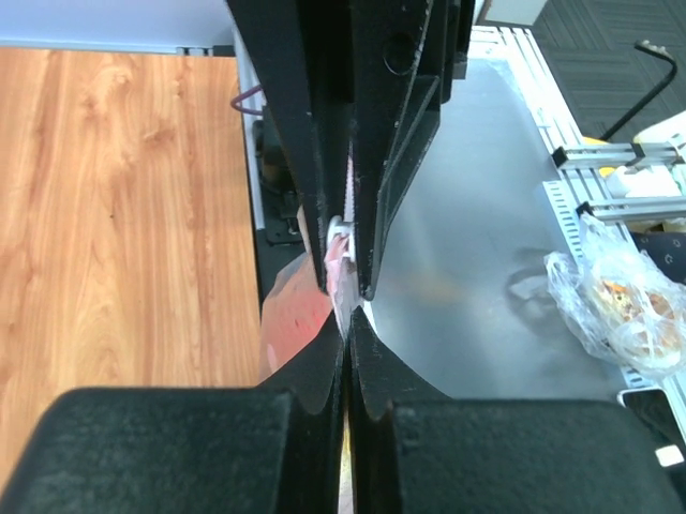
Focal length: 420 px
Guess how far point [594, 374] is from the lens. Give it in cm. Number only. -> 56.4
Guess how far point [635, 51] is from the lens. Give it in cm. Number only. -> 243.4
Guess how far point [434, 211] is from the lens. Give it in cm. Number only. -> 61.7
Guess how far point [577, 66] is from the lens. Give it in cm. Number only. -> 224.9
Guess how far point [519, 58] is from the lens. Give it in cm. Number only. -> 81.2
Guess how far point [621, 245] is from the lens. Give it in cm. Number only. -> 57.6
